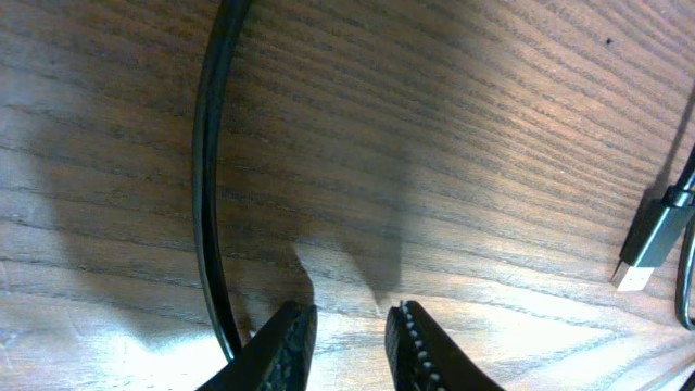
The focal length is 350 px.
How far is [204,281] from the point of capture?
0.266ft

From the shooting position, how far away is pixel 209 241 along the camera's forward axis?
79mm

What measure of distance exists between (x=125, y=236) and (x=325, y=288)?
0.161 feet

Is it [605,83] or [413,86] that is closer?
[413,86]

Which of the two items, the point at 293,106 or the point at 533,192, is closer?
the point at 293,106

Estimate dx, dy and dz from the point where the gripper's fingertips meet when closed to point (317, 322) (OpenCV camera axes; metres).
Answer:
(-0.008, 0.002, 0.004)

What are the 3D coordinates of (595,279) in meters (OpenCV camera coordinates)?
(0.099, 0.034, 0.140)

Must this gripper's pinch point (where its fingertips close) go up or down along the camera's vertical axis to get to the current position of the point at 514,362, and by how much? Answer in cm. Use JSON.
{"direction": "down", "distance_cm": 3.3}

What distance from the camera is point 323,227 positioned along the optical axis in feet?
0.29

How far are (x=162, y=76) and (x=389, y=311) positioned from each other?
0.275 ft

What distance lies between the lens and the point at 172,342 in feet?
0.28

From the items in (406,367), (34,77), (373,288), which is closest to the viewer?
(34,77)

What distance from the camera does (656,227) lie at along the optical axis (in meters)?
0.13

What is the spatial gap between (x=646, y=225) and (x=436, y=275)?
0.287 ft

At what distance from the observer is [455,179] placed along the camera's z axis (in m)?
0.10

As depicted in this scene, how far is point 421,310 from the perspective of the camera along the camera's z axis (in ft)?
0.28

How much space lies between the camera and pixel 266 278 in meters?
0.09

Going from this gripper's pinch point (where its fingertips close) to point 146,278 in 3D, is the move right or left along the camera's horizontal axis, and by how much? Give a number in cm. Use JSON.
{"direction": "left", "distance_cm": 4.5}

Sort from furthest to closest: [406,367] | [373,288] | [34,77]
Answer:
[373,288] → [406,367] → [34,77]

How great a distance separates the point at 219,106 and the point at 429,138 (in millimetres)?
51

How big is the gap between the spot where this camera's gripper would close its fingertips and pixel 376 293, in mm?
13

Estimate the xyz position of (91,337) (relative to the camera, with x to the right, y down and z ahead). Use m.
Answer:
(-0.058, 0.032, 0.079)

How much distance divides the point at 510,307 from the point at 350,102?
0.10 m

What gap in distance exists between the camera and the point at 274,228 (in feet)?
0.28

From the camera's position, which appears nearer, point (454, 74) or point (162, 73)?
point (162, 73)

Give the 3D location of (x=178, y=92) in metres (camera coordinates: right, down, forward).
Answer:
(-0.033, -0.020, 0.068)
